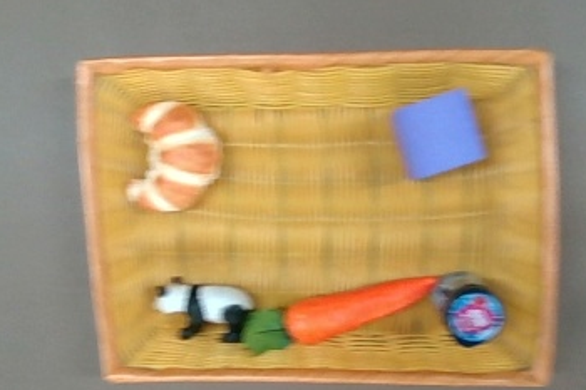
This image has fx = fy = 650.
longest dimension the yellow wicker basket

About 400 mm

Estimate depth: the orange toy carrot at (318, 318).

About 593 mm

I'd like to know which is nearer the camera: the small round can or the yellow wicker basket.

The small round can

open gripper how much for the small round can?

About 48 mm

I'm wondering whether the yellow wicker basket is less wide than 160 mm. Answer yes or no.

No

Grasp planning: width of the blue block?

About 65 mm

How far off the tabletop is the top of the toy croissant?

About 51 mm

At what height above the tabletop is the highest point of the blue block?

About 72 mm

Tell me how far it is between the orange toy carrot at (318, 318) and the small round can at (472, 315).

About 139 mm

